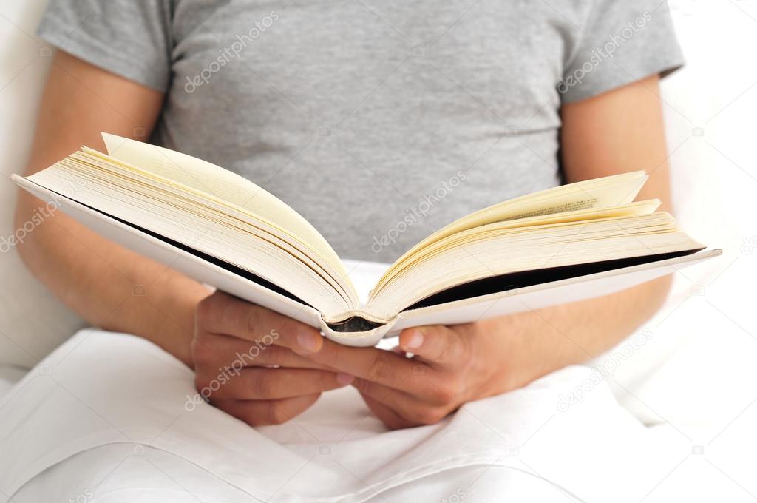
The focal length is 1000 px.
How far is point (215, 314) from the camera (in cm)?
50.0
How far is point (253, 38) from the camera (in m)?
0.617
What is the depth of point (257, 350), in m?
0.503
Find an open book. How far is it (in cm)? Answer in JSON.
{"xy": [320, 282], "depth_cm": 42.8}
